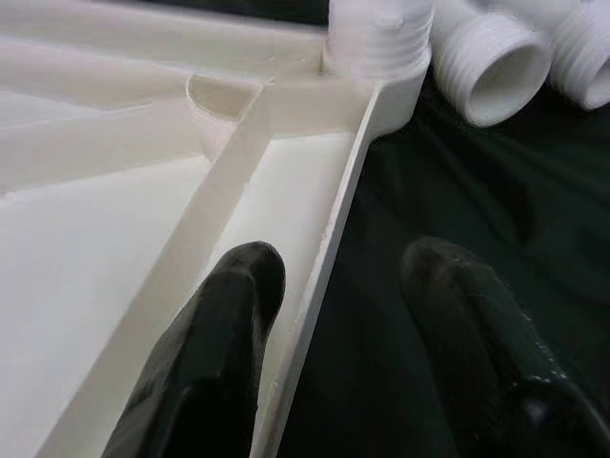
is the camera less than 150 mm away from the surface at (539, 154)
No.
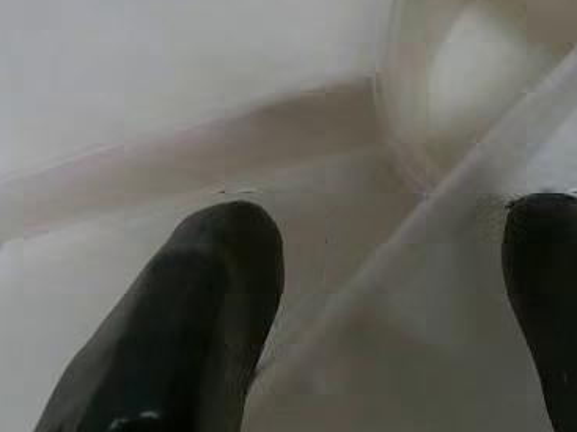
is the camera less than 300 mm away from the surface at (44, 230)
Yes.
